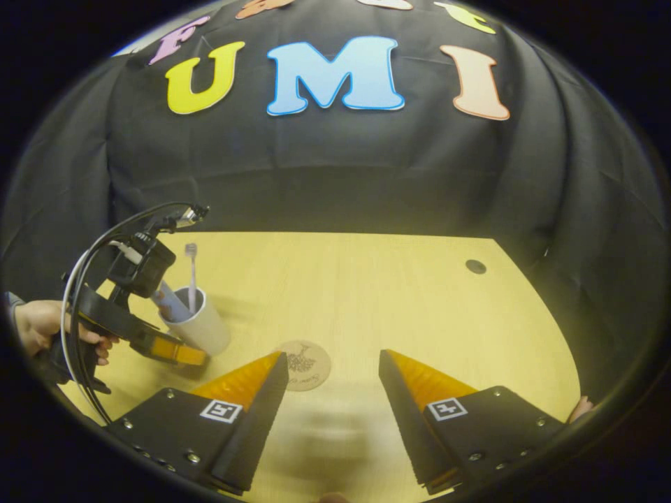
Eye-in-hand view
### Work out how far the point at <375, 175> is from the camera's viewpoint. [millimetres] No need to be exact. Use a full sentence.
The point at <375, 175> lies at roughly 545 millimetres from the camera.

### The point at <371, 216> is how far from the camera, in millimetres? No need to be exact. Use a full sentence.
The depth at the point at <371, 216> is 614 millimetres.

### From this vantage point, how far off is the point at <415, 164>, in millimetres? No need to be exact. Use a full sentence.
The point at <415, 164> is at a depth of 511 millimetres.

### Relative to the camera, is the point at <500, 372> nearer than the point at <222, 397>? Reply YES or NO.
NO.

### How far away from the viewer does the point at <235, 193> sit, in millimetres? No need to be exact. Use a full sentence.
The distance from the camera to the point at <235, 193> is 614 millimetres.

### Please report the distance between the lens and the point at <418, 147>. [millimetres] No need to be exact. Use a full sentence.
The point at <418, 147> is at a depth of 483 millimetres.

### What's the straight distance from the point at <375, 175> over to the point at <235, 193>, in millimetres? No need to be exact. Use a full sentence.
The real-world distance between the point at <375, 175> and the point at <235, 193> is approximately 412 millimetres.

